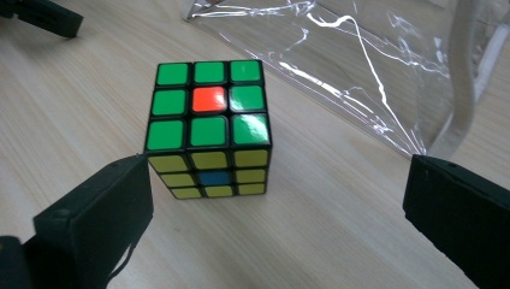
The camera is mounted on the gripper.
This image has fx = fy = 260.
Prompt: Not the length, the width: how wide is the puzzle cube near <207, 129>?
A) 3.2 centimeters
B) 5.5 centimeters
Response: B

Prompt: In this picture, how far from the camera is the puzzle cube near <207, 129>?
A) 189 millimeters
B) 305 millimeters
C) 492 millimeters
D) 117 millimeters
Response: D

